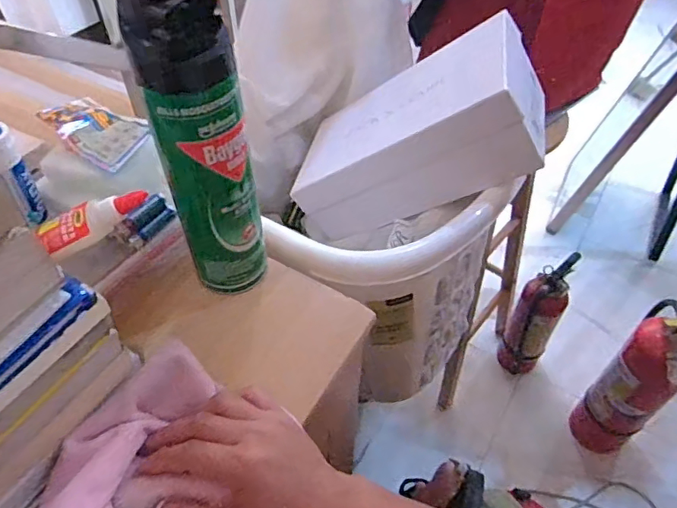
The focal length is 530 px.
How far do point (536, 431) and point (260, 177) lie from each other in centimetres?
100.5

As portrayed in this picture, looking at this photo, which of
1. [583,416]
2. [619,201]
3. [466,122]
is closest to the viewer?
[466,122]

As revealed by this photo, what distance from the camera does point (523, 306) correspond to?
139.1 cm

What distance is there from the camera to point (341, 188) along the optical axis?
67.8 cm

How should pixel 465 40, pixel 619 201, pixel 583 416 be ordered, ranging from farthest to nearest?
pixel 619 201, pixel 583 416, pixel 465 40

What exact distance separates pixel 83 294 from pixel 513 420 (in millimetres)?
1264

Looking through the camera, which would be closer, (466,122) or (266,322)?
(266,322)

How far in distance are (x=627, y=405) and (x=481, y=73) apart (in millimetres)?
943

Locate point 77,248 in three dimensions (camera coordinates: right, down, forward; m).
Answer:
(-0.199, -0.004, 0.397)

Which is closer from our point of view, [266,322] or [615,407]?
[266,322]

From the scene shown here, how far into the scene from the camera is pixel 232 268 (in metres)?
0.441

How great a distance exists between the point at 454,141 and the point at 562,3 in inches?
13.91

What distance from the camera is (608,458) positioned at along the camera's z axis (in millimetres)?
1323

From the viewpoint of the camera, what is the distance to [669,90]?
1.422 metres

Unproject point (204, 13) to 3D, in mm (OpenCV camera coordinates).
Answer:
(-78, -139, 303)

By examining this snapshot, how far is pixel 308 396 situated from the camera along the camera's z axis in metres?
0.407

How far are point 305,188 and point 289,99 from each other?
0.504 ft

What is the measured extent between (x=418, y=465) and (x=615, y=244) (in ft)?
3.333

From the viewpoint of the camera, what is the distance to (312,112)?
2.539 feet

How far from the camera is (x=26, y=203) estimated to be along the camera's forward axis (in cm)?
42.3

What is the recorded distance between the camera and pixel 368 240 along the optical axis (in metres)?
0.704

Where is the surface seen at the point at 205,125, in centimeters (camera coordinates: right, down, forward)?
(-8.5, -8.2, 33.4)

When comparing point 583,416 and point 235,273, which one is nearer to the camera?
point 235,273
